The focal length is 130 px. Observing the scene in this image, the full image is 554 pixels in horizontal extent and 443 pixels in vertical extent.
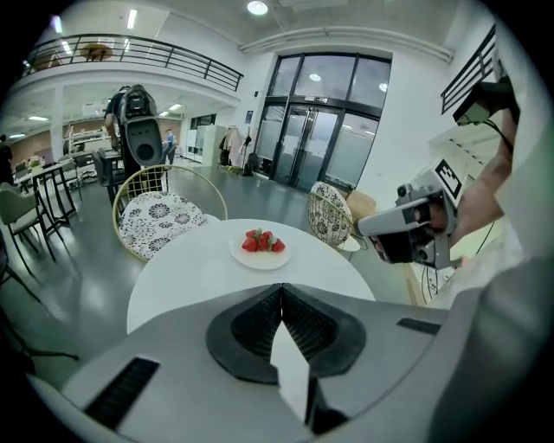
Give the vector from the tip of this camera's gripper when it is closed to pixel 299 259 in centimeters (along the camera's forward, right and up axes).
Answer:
(20.8, 4.4, -4.4)

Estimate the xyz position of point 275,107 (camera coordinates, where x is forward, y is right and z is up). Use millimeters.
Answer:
(3263, -108, 3448)

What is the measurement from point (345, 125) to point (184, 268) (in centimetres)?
392.3

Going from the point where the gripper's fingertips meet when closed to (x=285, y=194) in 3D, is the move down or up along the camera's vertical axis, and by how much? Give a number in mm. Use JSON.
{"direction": "up", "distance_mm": 715}

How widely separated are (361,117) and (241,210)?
3.535 meters

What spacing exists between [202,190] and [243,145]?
6.842 feet

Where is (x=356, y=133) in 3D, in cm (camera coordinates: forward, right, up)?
(259.0, 188.5, 213.4)

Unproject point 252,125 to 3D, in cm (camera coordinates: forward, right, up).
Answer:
(348.2, -83.1, 296.0)

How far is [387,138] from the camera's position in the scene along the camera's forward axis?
2.018m

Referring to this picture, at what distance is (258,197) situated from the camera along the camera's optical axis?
2.693 meters

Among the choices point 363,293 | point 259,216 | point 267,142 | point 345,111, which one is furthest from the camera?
point 267,142

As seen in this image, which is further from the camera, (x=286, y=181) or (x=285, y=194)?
(x=286, y=181)

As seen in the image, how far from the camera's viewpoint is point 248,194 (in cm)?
275.1

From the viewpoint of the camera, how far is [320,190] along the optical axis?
0.711 metres

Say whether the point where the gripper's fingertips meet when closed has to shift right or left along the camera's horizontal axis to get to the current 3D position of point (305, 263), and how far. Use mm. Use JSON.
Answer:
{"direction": "right", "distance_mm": 58}

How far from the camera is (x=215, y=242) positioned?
29.3cm

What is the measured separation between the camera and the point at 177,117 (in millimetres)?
3712

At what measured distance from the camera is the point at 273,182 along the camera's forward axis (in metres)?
3.928

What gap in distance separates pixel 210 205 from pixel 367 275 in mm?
2520

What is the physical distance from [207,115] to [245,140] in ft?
8.836

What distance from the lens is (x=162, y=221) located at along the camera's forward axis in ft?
1.616

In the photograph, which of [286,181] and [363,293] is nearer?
[363,293]

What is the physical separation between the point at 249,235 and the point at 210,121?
606.9 cm

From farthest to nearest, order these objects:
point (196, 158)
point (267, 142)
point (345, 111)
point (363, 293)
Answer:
1. point (196, 158)
2. point (267, 142)
3. point (345, 111)
4. point (363, 293)

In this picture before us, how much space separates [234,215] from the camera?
1943mm

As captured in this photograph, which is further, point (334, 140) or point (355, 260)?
point (334, 140)

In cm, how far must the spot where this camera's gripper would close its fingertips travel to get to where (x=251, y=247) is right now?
18.5
